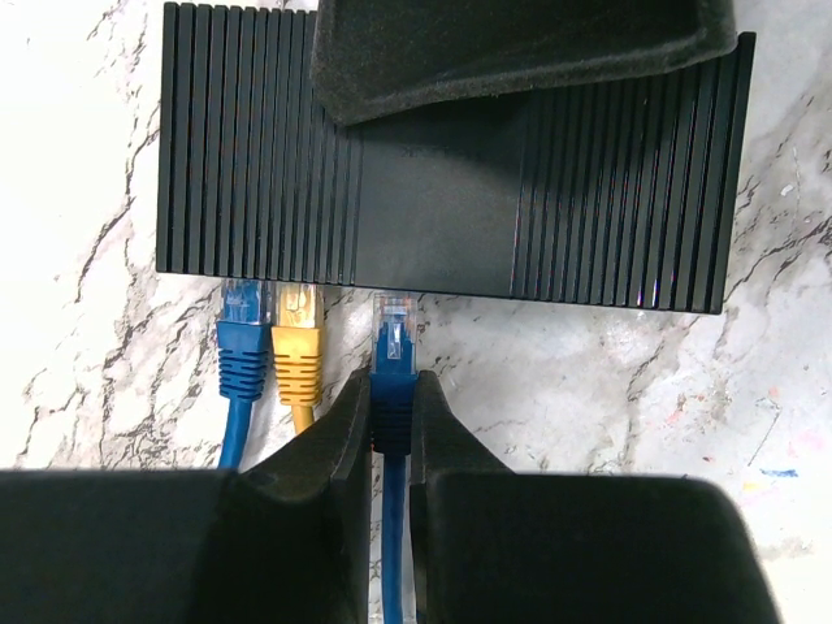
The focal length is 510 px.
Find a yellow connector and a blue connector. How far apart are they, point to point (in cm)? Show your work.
Yellow connector: pixel (299, 330), depth ≈ 13.6 cm
Blue connector: pixel (243, 325), depth ≈ 13.7 cm
Difference across the image ≈ 1.5 cm
Depth difference = 13.7 − 13.6 = 0.1 cm
Distance = √(difference across the image² + depth difference²) = √(1.5² + 0.1²) = 1.5 cm
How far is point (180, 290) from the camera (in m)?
0.15
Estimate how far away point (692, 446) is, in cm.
15.1
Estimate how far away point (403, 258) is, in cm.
12.4
